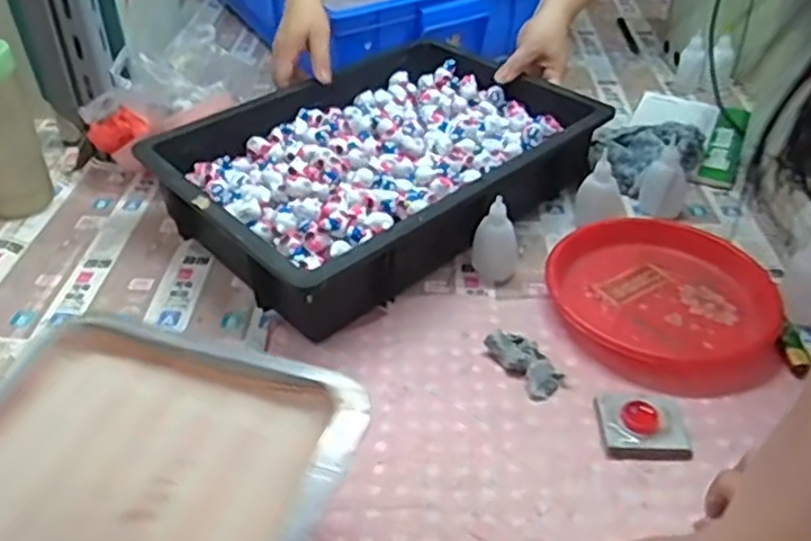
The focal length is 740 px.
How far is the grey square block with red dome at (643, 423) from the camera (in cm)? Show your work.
Endpoints: (598, 426), (686, 427)
Actual size ≈ 6.8 cm
Size in pixels = sqrt((686 - 598)^2 + (427 - 426)^2) = 88 px
Distance = focal length * actual size / size in pixels = 740 * 6.8 / 88 = 57.2 cm
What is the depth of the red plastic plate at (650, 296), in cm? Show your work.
Endpoints: (550, 302), (782, 302)
Actual size ≈ 21.6 cm
Size in pixels = 782 - 550 = 232 px
Distance = focal length * actual size / size in pixels = 740 * 21.6 / 232 = 68.9 cm
